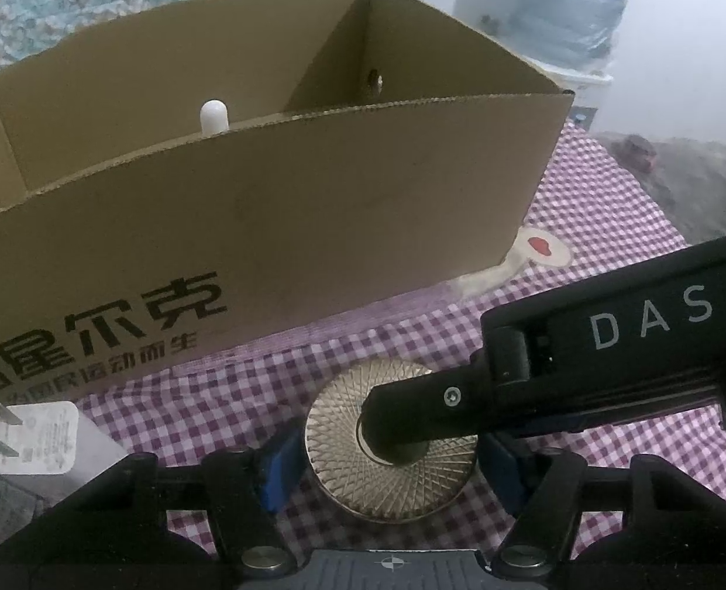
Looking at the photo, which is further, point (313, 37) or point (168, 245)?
point (313, 37)

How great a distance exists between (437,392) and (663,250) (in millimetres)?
266

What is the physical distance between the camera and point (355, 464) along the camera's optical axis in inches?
4.77

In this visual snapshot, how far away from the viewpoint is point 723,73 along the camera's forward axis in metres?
1.178

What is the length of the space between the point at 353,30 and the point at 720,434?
0.365m

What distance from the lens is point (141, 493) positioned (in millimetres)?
73

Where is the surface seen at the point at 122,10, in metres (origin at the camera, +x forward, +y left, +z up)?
(0.634, 0.482, 0.568)

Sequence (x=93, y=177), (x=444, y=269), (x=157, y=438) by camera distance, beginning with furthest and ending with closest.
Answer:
1. (x=444, y=269)
2. (x=157, y=438)
3. (x=93, y=177)

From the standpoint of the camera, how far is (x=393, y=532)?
146 millimetres

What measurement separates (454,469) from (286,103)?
30.0 cm

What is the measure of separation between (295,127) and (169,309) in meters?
0.085

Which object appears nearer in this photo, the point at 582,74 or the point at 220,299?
the point at 220,299

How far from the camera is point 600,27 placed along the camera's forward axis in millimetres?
738

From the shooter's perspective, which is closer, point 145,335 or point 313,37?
point 145,335

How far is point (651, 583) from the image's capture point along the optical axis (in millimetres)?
43

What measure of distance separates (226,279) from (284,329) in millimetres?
49

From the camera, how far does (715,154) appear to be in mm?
1515

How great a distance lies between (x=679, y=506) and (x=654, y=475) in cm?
1.1

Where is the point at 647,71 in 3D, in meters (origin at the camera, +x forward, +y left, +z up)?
(1.125, -0.943, 0.791)

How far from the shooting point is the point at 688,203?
1.166 metres

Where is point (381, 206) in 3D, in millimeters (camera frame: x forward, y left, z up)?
(163, -7, 33)

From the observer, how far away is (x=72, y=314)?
0.136 meters

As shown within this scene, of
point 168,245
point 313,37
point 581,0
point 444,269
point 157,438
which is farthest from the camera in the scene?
point 581,0
